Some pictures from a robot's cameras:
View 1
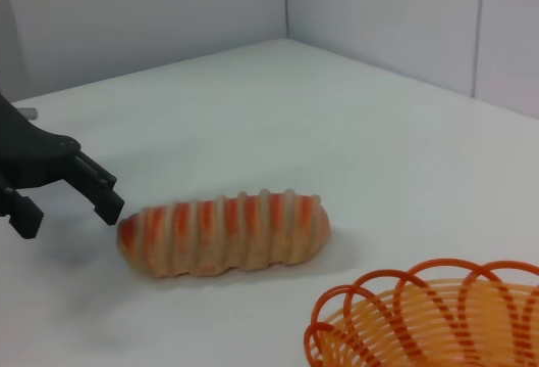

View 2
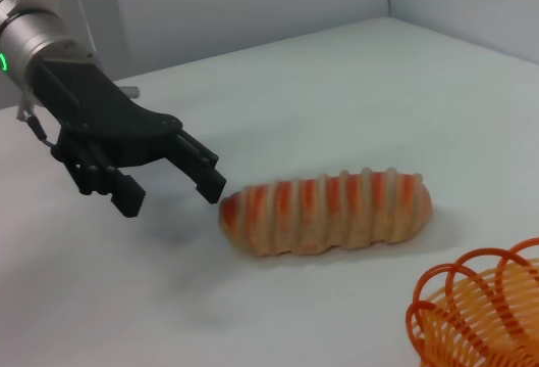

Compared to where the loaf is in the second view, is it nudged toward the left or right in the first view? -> left
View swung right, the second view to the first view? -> yes
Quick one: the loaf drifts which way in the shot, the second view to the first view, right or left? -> left
